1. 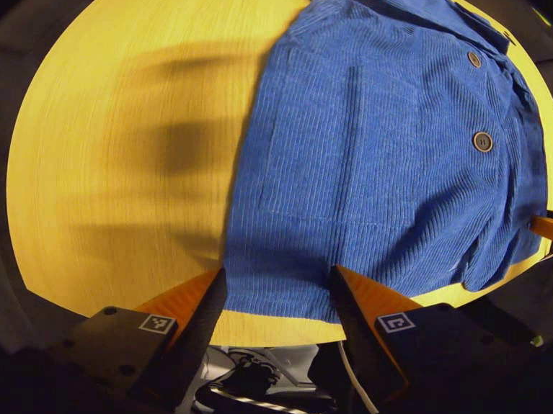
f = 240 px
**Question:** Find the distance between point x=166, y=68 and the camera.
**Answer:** 14.8 cm.

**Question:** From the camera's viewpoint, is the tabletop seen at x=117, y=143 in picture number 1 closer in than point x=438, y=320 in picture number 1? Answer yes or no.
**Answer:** No.

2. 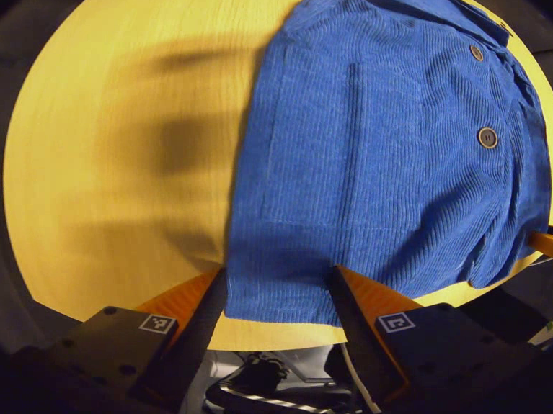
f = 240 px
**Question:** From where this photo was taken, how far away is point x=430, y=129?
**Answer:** 14.6 cm.

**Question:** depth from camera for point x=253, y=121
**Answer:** 14.2 cm.

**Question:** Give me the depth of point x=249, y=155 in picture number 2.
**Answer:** 14.6 cm.

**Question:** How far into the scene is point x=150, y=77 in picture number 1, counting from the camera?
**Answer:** 14.8 cm.

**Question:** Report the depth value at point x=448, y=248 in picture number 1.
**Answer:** 16.2 cm.

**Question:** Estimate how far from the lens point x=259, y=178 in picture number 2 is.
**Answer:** 15.0 cm.

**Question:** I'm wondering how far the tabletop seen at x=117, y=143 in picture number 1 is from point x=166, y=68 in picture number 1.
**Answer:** 8.5 cm.

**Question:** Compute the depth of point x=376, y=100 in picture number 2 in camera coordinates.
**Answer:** 14.0 cm.

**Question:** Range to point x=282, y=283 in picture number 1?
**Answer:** 16.3 cm.

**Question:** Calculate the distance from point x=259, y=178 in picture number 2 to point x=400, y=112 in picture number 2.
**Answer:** 12.2 cm.

